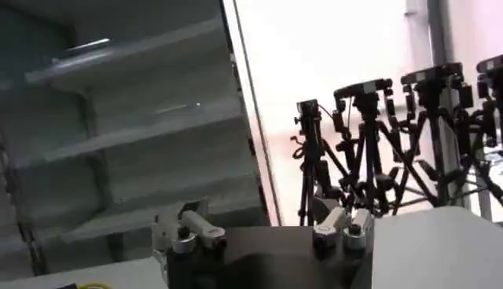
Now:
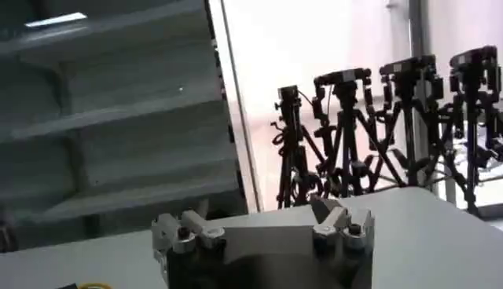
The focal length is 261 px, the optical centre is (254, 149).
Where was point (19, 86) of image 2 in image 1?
[50, 111]
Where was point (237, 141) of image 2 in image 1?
[258, 158]
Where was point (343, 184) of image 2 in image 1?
[368, 198]
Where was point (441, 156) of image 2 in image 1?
[472, 167]
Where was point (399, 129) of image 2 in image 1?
[425, 139]
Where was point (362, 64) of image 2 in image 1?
[383, 74]
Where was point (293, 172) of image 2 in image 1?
[315, 187]
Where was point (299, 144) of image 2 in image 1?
[321, 158]
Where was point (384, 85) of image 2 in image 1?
[406, 94]
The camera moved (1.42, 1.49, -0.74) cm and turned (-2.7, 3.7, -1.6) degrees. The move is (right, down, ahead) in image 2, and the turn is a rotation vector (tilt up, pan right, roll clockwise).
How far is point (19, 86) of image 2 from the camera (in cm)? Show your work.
In image 1: (50, 111)
Lens distortion: small
Corrected for the turn = (50, 111) rotated by (2.7, -3.7, 1.6) degrees = (21, 90)
Shift in y = 90 - 86 = 4 px, too small to triangulate
Depth ≈ 116.4 cm
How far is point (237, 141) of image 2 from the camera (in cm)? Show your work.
In image 1: (258, 158)
Lens distortion: small
Corrected for the turn = (258, 158) rotated by (2.7, -3.7, 1.6) degrees = (241, 146)
Shift in y = 146 - 141 = 5 px, too small to triangulate
Depth ≈ 94.4 cm
